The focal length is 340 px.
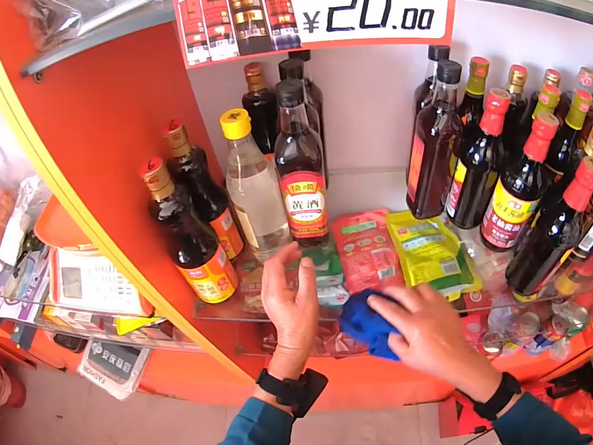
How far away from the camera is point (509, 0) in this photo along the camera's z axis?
0.416ft

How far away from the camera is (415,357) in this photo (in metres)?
0.351

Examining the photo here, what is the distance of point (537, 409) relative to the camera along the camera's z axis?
260 mm

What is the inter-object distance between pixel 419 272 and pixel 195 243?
16.61 inches

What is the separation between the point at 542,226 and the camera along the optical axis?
0.335m

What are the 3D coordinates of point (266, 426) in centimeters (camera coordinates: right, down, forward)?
(-4.4, 24.5, 35.8)

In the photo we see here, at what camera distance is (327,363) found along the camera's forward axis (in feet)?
4.736

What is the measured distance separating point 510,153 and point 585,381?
3.524ft

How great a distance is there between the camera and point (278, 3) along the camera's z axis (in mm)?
150

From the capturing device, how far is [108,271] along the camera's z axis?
475mm

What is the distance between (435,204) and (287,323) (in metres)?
0.311

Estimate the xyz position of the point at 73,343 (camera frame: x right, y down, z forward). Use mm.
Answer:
(-744, 387, 883)

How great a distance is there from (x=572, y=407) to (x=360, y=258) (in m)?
1.017

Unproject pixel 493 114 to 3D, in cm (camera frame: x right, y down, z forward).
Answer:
(24.4, -13.7, 35.9)

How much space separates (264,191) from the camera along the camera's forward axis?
42.9 cm

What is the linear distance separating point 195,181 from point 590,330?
1.020 meters

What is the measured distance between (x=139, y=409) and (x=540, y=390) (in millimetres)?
1675

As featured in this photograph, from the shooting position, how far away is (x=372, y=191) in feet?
2.252
